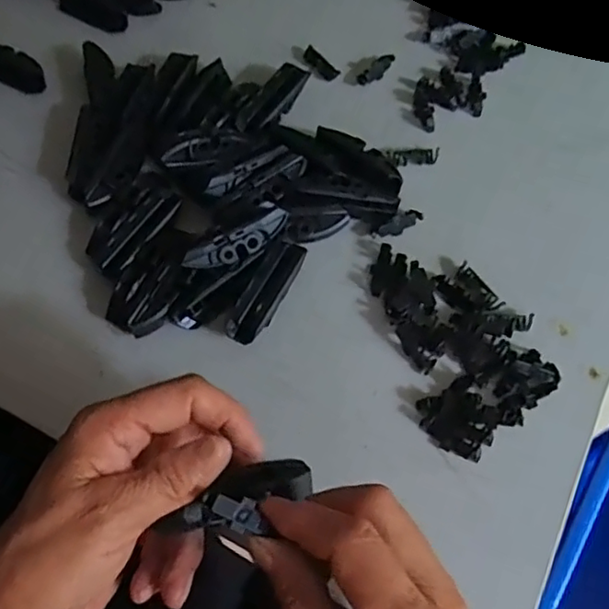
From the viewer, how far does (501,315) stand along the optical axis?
361mm

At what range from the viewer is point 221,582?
39.1cm

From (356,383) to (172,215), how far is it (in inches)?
6.14

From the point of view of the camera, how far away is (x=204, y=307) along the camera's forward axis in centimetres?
36.6

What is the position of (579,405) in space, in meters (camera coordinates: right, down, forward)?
(0.153, 0.056, 0.340)

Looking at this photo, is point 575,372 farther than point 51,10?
No

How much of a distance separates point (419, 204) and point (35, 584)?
0.986 feet

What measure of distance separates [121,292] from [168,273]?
0.029m

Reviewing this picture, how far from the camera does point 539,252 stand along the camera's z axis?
380 millimetres

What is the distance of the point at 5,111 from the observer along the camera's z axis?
0.452 m

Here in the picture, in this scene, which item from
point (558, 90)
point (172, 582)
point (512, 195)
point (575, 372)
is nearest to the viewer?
point (172, 582)

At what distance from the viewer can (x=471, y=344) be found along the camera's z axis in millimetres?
356

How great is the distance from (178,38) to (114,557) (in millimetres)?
394

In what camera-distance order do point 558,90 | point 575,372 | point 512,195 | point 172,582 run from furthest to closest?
point 558,90 → point 512,195 → point 575,372 → point 172,582

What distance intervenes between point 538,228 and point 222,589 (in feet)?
1.007

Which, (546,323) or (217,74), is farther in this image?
(217,74)

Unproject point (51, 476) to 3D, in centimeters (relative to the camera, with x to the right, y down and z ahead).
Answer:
(-9.7, 6.6, 23.3)

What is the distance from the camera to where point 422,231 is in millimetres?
391

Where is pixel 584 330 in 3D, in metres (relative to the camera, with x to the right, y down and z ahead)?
(0.166, 0.016, 0.360)

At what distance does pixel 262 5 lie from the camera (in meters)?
0.500

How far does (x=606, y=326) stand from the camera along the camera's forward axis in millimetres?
362

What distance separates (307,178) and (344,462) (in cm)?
17.8

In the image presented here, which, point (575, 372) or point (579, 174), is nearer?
point (575, 372)
